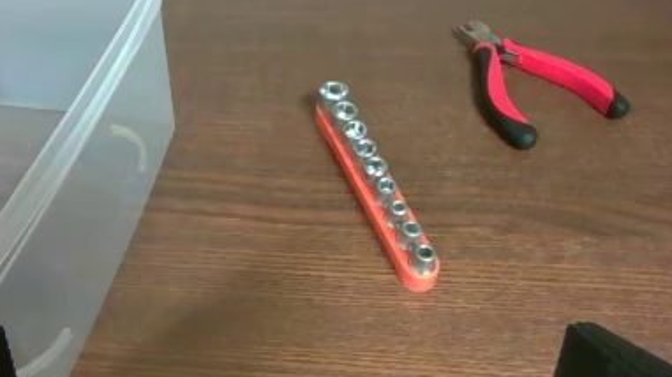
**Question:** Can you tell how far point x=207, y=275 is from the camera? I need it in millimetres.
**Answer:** around 257 mm

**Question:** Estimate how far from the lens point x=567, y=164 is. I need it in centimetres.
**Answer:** around 30.9 cm

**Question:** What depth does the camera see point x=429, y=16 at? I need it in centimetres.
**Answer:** around 39.3 cm

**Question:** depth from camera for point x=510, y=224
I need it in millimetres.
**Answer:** around 282 mm

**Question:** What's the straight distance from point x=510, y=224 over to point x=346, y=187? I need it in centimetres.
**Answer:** around 8.0 cm

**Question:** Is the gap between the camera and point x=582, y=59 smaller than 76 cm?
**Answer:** yes

